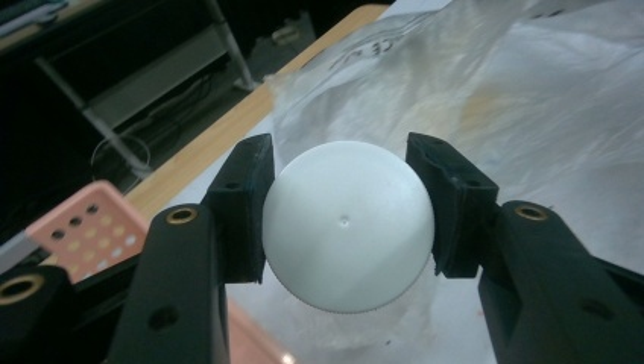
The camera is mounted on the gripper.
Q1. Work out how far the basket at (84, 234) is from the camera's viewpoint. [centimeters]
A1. approx. 27.5 centimetres

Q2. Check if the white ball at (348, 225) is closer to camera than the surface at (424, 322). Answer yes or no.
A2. yes

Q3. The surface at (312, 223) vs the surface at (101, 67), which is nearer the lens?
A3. the surface at (312, 223)

